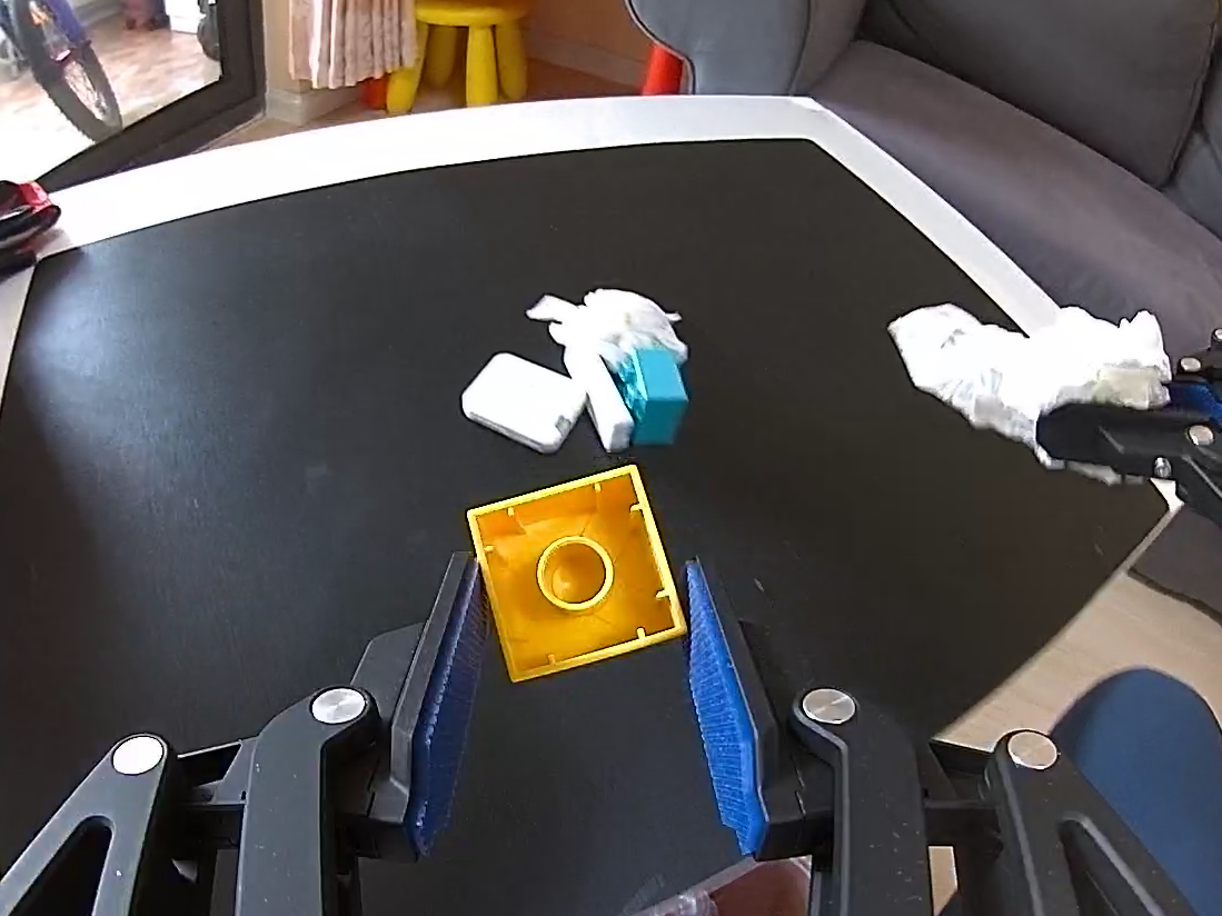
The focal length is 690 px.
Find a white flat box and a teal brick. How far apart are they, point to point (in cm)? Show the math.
White flat box: pixel (522, 402), depth ≈ 30.7 cm
Teal brick: pixel (652, 397), depth ≈ 28.7 cm
Offset in the image plane ≈ 5.7 cm
Depth offset = 30.7 - 28.7 = 2.0 cm
Total distance = √(offset in the image plane² + depth offset²) = √(5.7² + 2.0²) = 6.0 cm
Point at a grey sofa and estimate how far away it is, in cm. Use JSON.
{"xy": [1022, 25], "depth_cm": 83.5}
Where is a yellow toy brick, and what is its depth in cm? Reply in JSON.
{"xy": [574, 575], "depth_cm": 11.7}
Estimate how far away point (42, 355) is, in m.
0.295
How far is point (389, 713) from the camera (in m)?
0.079
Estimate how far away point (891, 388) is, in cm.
36.0
